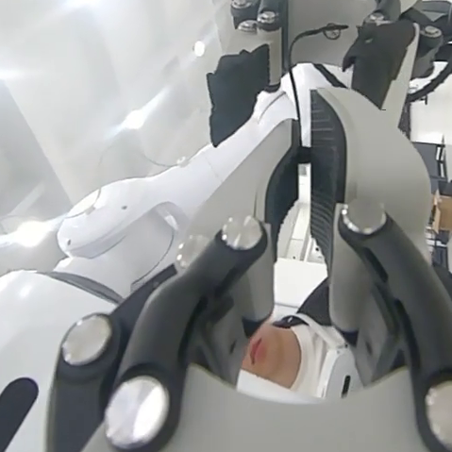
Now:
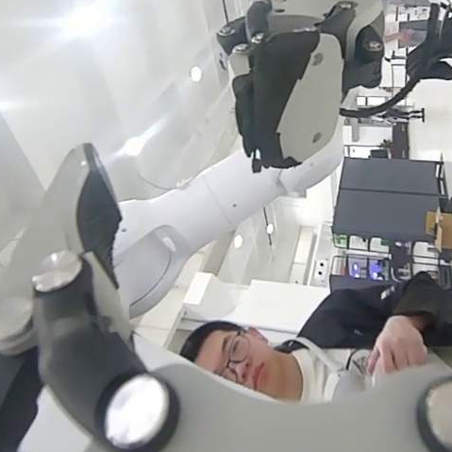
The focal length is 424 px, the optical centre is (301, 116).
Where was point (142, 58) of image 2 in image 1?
[145, 31]
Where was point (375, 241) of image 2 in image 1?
hidden
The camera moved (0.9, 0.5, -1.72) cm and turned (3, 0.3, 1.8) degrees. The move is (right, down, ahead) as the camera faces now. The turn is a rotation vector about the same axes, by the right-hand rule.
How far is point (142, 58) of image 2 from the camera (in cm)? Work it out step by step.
Match in image 1: (145, 31)
Lens distortion: small
Without the rotation = (145, 31) rotated by (-3, -0.3, -1.8) degrees = (142, 59)
Shift in y = 59 − 58 = 1 px, too small to triangulate
Estimated depth ≈ 499.0 cm
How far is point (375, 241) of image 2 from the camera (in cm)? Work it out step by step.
Match in image 1: hidden, so can't triangulate
Estimated depth ≈ 489.6 cm
